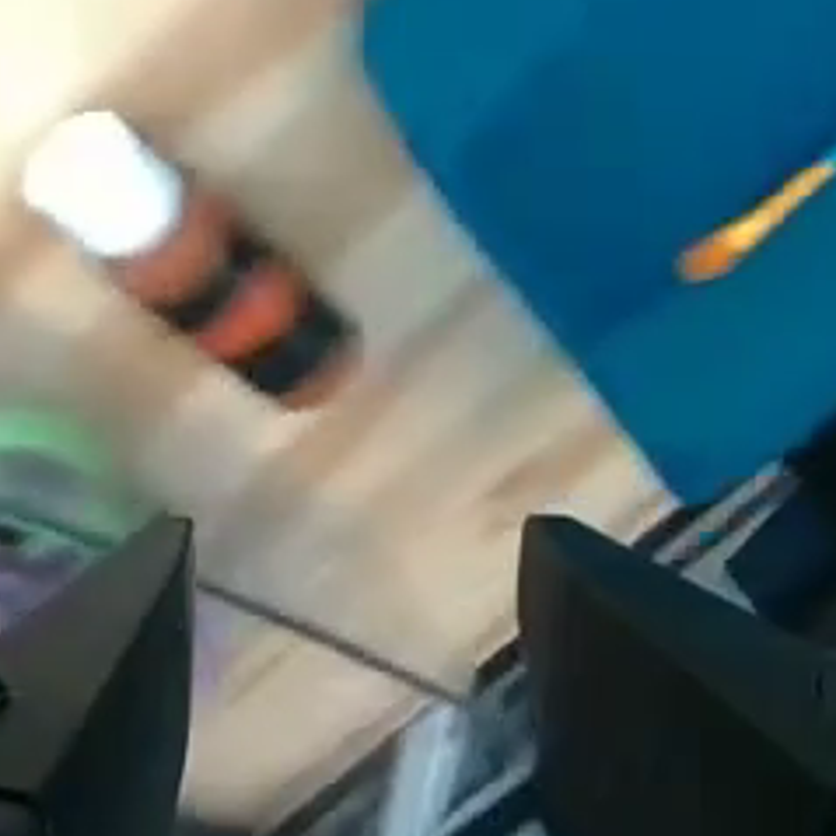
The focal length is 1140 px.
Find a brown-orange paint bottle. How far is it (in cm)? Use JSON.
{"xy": [201, 267], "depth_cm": 26.8}
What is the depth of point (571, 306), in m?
0.366
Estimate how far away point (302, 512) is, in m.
0.388
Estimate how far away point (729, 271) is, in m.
0.372
